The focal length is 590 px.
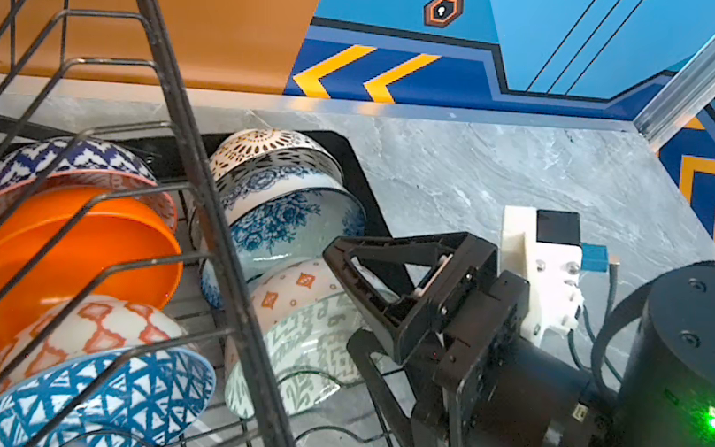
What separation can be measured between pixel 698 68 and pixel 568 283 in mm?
642

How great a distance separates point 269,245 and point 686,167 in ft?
2.255

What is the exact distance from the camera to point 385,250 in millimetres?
304

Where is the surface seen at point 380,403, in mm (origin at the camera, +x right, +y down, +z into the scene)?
(14, 95, 358)

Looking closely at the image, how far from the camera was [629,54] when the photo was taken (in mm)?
747

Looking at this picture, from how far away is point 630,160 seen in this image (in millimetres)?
783

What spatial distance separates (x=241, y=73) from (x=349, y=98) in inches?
5.10

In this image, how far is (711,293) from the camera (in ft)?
0.695

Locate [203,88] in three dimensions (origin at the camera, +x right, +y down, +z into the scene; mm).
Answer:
(-149, -126, 581)

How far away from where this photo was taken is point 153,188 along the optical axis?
1.132ft

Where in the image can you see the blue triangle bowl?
(88, 418)

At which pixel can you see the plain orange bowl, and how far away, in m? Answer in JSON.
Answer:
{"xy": [69, 261], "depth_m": 0.316}

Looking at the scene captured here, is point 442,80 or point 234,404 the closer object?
point 234,404

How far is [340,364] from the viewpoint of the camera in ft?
1.411

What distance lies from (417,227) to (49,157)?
0.329 meters

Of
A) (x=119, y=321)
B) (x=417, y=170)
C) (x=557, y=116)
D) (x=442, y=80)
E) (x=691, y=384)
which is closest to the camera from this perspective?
(x=691, y=384)

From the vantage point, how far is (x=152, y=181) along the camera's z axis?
0.355m

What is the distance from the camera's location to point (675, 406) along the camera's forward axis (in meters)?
0.199

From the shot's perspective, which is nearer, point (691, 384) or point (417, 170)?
point (691, 384)
